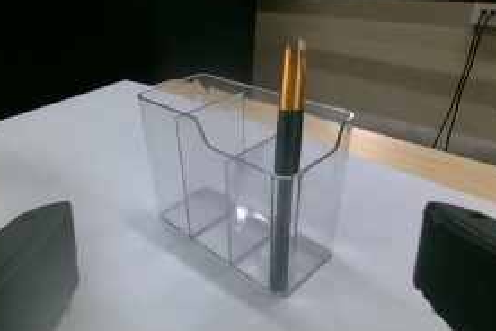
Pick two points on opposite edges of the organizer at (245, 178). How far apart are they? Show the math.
Real size ≈ 14.4 cm
Edges: (229, 79), (295, 288)
Size in the image = sqrt((295 - 229)^2 + (288 - 79)^2) = 219 px
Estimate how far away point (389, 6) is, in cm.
128.6
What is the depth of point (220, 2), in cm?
121.9
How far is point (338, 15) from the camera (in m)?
1.43
